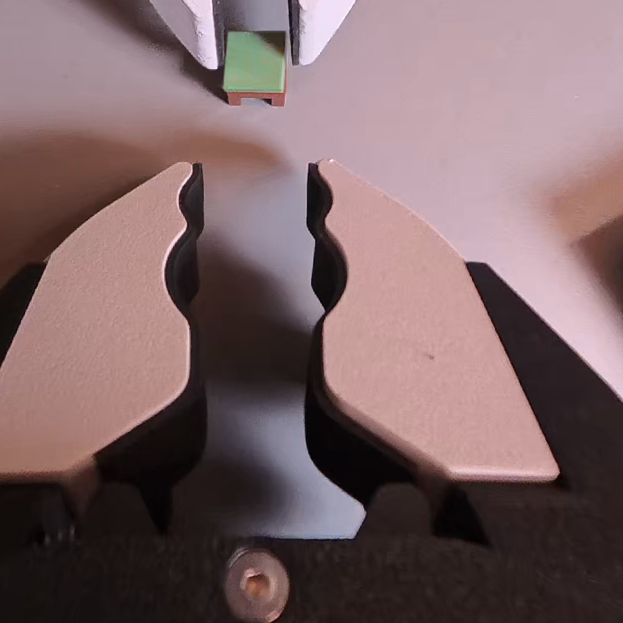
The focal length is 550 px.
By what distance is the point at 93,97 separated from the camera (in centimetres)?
14.3

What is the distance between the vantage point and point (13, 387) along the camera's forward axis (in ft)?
0.237

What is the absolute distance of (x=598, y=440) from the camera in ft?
0.245

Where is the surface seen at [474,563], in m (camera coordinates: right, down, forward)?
(0.015, 0.022, 0.059)

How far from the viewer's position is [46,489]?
0.211 ft

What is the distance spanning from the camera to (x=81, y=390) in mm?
73

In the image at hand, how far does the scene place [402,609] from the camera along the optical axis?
5.5 centimetres

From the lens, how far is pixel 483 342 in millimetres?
85

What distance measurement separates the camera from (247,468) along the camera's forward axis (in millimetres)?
152

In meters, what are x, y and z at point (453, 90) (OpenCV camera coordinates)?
(0.040, -0.065, 0.152)

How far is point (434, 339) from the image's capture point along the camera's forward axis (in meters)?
0.084
